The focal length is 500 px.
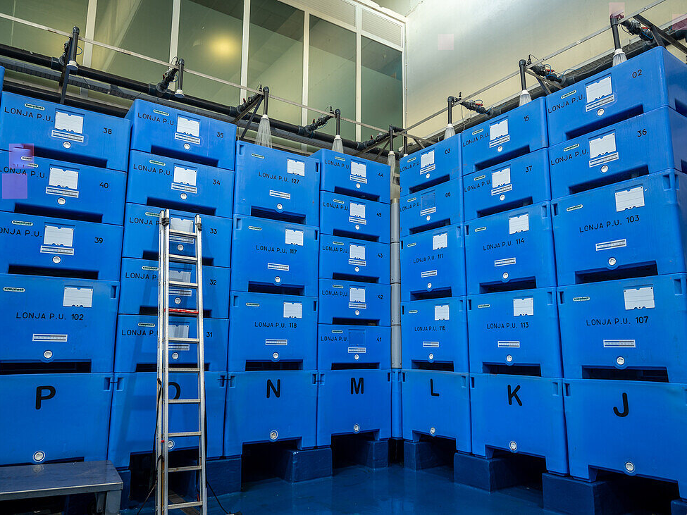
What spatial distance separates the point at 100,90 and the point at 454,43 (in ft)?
14.9

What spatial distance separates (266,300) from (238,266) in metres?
0.40

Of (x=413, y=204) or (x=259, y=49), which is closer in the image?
(x=413, y=204)

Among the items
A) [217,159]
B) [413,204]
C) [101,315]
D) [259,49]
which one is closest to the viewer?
[101,315]

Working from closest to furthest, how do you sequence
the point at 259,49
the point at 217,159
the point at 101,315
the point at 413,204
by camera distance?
the point at 101,315
the point at 217,159
the point at 413,204
the point at 259,49

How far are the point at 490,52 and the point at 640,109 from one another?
3114mm

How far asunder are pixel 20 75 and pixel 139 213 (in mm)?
2234

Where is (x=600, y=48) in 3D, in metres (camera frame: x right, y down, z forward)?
(2.58, -2.10, 5.05)

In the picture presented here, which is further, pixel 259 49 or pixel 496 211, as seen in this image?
pixel 259 49

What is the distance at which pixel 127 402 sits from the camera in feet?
12.4

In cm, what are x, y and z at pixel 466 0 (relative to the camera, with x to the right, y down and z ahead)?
(166, -347, 678)

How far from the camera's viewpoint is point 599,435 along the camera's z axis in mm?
3462

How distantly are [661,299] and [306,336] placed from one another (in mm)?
2865

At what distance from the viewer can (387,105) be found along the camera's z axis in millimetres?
7641

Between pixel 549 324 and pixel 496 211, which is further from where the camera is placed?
pixel 496 211

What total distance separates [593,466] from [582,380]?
577 mm

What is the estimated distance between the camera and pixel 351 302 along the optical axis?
5129mm

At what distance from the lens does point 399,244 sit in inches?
219

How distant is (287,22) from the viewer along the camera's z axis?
22.6 ft

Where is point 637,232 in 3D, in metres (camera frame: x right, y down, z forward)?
(2.01, -0.17, 3.43)

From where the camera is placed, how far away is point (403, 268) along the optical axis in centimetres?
540

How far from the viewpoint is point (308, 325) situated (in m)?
4.76

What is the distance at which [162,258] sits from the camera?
150 inches
